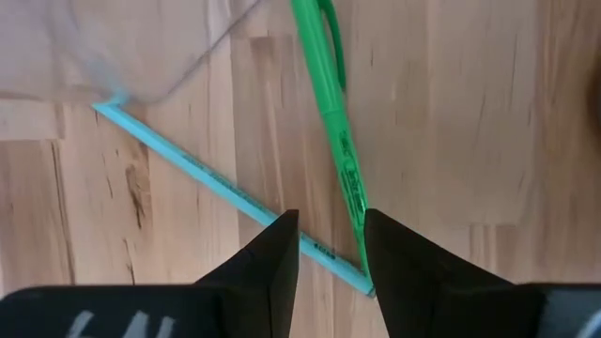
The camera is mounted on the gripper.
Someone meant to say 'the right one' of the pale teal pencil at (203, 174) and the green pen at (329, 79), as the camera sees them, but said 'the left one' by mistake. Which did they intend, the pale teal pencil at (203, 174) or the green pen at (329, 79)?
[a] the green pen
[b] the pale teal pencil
[a]
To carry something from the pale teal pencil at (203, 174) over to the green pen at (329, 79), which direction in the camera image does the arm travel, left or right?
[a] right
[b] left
[a]
